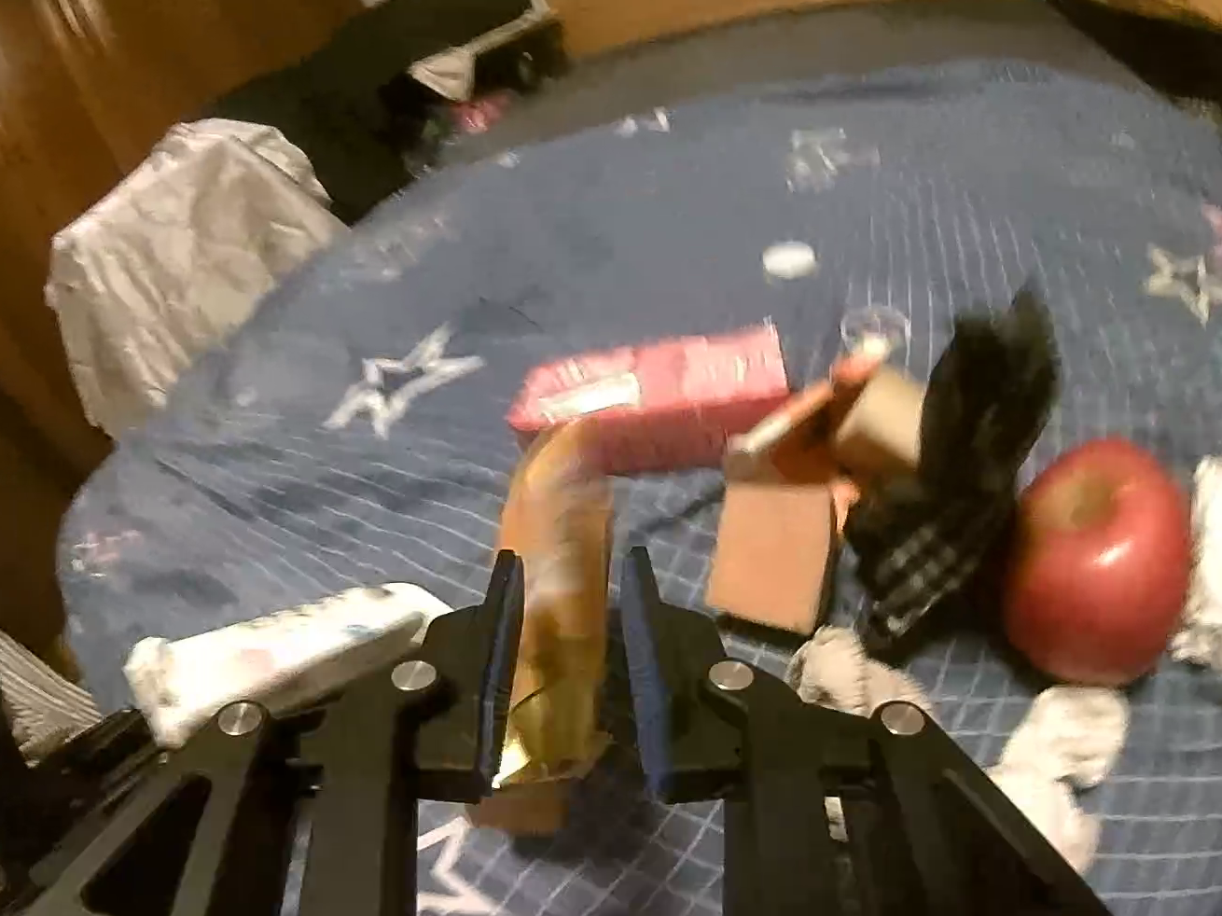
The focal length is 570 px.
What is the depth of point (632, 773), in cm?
16.4
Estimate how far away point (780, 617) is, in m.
0.16
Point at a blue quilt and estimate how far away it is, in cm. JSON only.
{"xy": [333, 451], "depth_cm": 39.3}
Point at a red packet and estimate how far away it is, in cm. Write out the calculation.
Pixel: (664, 404)
Opposite edges: (515, 431), (787, 387)
Size in the image = sqrt((787 - 515)^2 + (431 - 387)^2) = 276 px
True size ≈ 12.4 cm
Depth = focal length * true size / size in the image = 570 * 12.4 / 276 = 25.6 cm
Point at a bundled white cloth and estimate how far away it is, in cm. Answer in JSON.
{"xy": [157, 273], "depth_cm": 100.8}
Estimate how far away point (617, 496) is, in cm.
25.7
